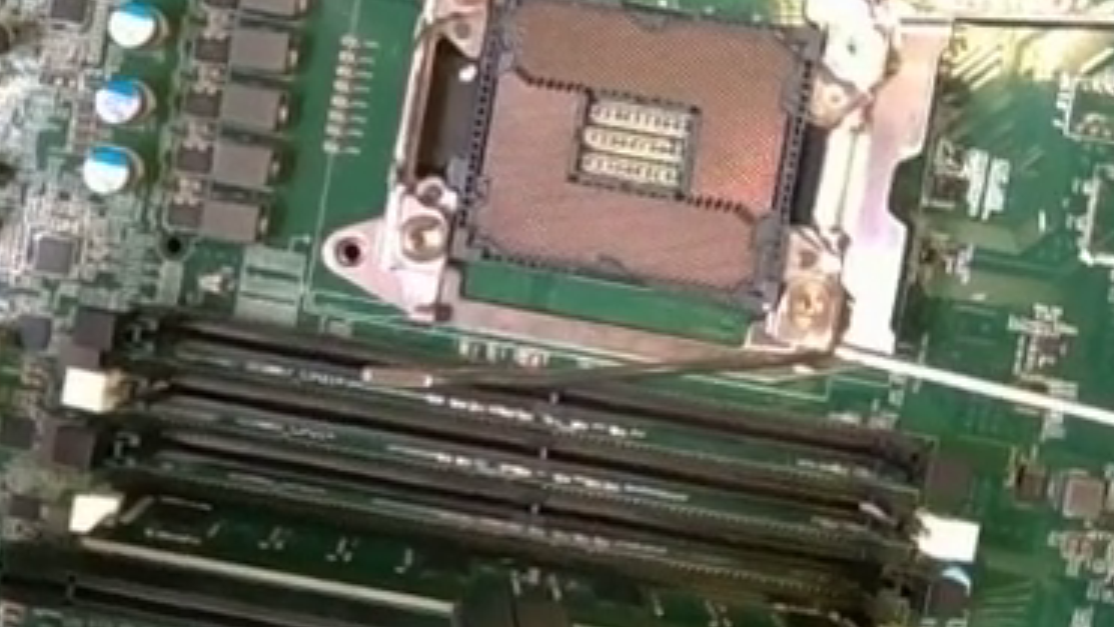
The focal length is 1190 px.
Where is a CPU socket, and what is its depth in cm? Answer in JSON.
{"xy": [590, 136], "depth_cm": 21.5}
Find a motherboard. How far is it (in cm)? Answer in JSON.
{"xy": [764, 196], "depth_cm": 21.3}
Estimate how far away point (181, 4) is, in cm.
21.7
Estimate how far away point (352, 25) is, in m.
0.216
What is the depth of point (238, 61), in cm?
21.1
